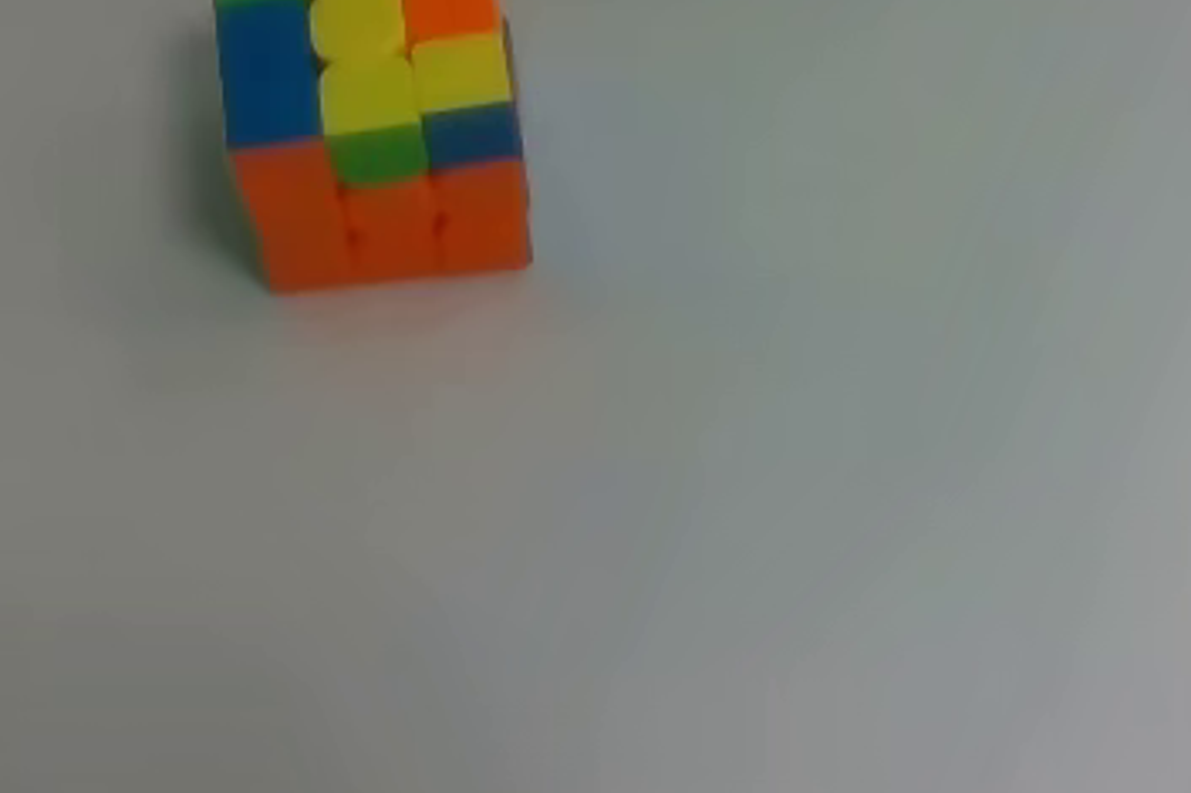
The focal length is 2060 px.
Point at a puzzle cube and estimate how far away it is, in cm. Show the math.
Position in the image: (359, 35)
Opposite edges: (227, 115), (515, 81)
Apparent size = sqrt((515 - 227)**2 + (115 - 81)**2) = 290 px
True size ~ 5.6 cm
Distance from the camera = focal length * true size / apparent size = 2060 * 5.6 / 290 = 39.8 cm
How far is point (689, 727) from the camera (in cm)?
39.1
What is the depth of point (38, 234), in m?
0.450
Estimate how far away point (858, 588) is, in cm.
40.6
